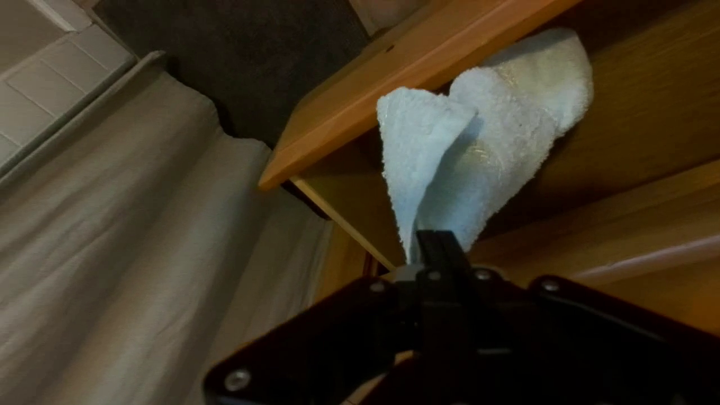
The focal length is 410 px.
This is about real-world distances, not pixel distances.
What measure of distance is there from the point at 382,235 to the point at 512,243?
17.1 cm

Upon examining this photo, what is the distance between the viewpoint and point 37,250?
0.69 m

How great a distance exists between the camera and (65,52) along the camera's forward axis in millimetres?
1009

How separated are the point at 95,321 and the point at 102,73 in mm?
661

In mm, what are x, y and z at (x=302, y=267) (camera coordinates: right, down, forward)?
(-168, 174, 1155)

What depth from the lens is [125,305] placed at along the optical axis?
0.78 meters

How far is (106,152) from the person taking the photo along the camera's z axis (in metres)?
0.86

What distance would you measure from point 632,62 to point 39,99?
1109 mm

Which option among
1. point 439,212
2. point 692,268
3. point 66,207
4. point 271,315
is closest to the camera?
point 439,212

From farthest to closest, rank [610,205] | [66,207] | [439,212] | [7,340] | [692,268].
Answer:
[66,207]
[7,340]
[610,205]
[692,268]
[439,212]

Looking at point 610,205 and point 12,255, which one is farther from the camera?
point 12,255

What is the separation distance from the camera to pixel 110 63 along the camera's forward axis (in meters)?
1.08

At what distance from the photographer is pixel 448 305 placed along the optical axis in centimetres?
10.5

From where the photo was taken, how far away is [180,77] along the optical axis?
3.784ft

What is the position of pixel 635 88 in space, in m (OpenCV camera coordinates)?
(0.271, -0.116, 0.410)

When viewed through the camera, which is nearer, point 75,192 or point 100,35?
point 75,192

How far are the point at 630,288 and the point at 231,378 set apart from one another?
247mm

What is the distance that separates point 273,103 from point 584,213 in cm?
101.8

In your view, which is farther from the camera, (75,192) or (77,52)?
(77,52)

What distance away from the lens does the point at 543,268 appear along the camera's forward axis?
0.29 meters

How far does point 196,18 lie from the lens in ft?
3.40

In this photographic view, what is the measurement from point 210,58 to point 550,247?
1060 millimetres

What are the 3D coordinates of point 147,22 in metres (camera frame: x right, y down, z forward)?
(-0.555, -0.470, 1.063)
